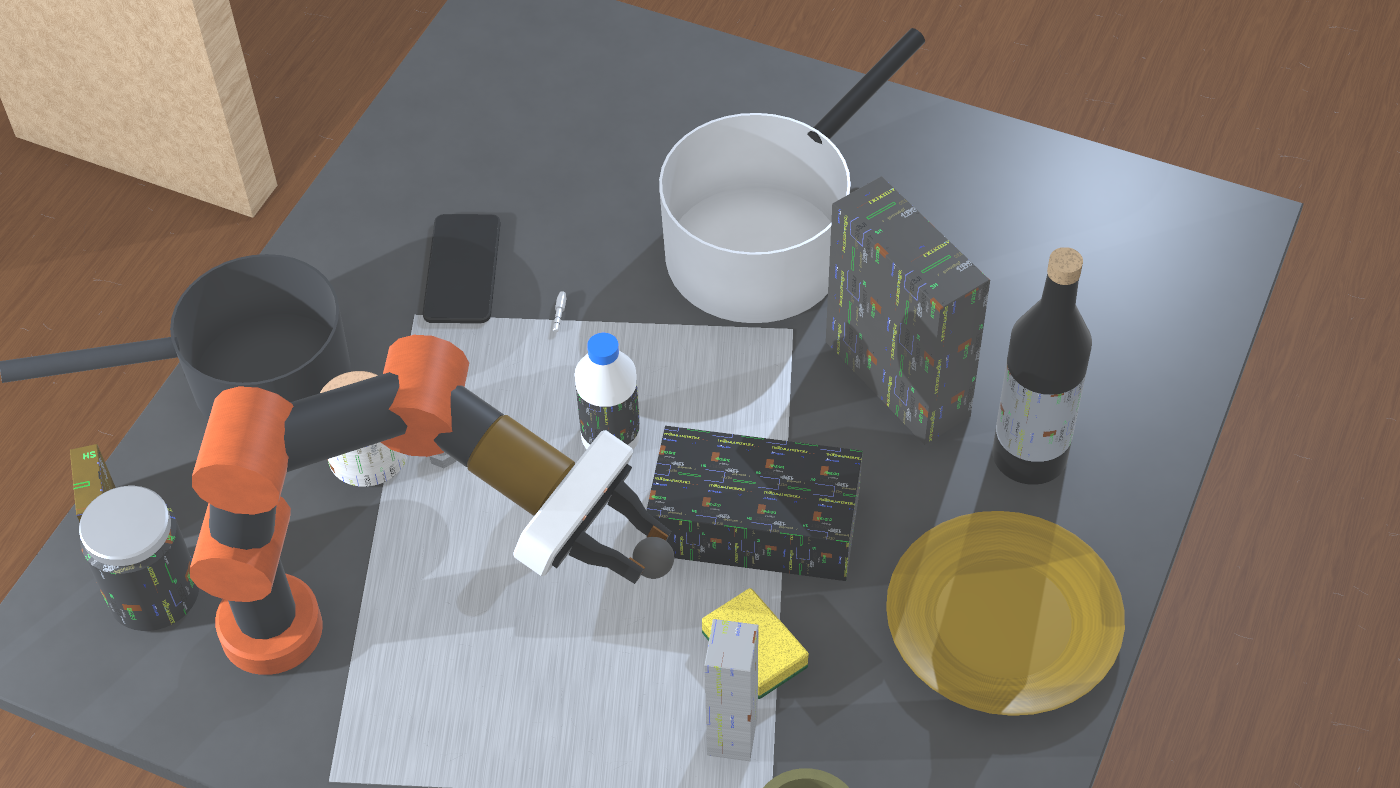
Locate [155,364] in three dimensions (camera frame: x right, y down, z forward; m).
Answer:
(-0.775, -0.042, 3.005)

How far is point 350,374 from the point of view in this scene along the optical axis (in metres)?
2.085

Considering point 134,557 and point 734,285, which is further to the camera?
point 734,285

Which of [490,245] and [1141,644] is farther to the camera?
[490,245]

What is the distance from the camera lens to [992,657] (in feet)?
6.524

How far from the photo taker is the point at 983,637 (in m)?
2.002

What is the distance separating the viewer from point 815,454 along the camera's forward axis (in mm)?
2049

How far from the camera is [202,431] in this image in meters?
2.168

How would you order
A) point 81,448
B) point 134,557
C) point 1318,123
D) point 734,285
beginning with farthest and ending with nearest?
point 1318,123 → point 734,285 → point 81,448 → point 134,557

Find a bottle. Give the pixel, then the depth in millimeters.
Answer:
[607,392], 2052 millimeters

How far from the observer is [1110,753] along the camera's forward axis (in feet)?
8.570

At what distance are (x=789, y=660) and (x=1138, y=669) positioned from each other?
2.844 feet

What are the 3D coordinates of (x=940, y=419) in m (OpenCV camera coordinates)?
(0.242, 0.026, 2.123)

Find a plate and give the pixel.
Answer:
(1005, 613)

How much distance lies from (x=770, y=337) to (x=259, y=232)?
119.3 centimetres

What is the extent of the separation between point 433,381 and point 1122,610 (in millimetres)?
687

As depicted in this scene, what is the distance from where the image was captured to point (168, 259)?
312.2cm

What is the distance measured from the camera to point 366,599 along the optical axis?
6.699 feet

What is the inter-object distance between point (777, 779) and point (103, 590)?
65.7 cm
